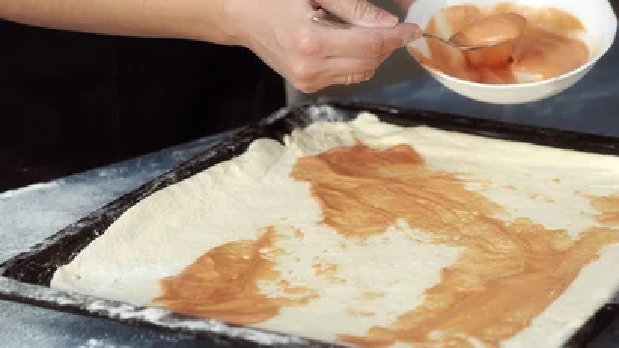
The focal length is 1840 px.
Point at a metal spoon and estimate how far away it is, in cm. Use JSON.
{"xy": [344, 24], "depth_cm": 133.5}
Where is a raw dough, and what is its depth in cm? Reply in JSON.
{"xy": [390, 250], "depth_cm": 131.5}
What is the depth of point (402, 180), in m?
1.441
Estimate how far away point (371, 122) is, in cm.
154.1
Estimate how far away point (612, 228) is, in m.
1.334
